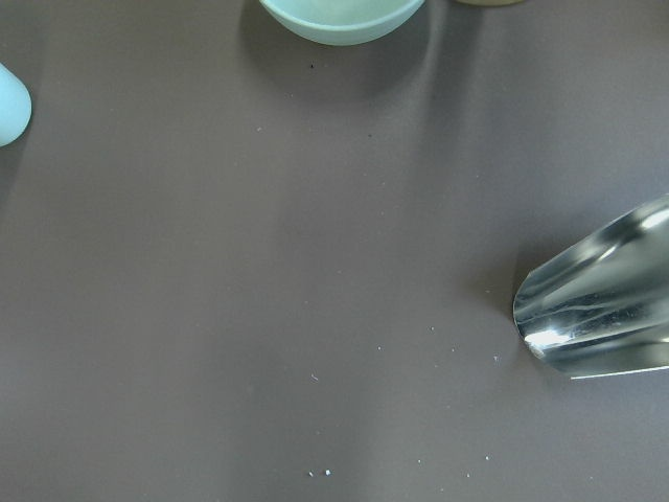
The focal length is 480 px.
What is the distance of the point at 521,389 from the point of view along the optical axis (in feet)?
1.029

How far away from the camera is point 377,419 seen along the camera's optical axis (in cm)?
31.8

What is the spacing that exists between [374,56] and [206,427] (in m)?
0.281

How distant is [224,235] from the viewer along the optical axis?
0.337 metres

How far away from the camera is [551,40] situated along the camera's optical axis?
335 millimetres

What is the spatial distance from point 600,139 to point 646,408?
0.178 m

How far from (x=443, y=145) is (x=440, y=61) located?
0.061m

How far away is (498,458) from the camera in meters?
0.310

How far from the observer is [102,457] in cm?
32.7

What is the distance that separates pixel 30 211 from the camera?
13.72 inches

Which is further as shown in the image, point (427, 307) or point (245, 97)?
point (245, 97)

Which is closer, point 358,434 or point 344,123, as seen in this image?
point 358,434

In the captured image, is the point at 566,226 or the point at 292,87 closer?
the point at 566,226

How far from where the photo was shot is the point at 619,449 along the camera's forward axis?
0.306 metres

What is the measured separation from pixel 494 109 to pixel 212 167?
7.91 inches

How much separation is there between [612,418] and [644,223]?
126 mm

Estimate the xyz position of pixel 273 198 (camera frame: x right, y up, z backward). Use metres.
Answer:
(-0.044, 0.036, -0.337)

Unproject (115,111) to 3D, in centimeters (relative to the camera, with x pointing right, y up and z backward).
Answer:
(-16.0, 10.1, -35.2)

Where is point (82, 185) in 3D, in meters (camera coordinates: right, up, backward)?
(-0.183, 0.046, -0.348)

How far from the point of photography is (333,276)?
12.95 inches

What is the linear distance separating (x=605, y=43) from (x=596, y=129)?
0.062 metres
